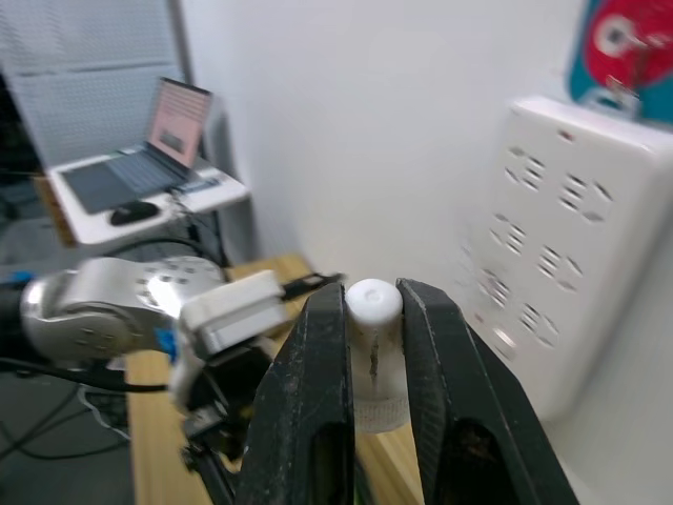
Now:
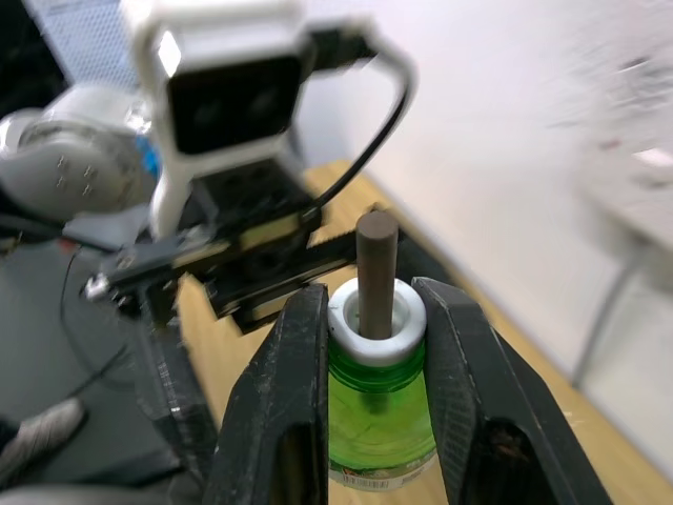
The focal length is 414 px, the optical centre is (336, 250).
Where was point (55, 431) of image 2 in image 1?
out of view
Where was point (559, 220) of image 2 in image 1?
hidden
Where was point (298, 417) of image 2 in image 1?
on the gripper
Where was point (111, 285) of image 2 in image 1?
moved
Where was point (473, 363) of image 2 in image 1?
on the gripper
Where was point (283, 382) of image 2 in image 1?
on the gripper
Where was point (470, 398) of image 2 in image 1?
on the gripper
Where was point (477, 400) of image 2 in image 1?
on the gripper
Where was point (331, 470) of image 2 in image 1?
on the gripper
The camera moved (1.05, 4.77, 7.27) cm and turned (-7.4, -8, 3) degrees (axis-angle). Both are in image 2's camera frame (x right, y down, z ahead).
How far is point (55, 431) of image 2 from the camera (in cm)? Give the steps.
In image 1: out of view, so can't triangulate
Depth by eye ≈ 94.7 cm
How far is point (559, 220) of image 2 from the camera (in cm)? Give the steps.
In image 1: hidden, so can't triangulate
Depth by eye ≈ 31.5 cm
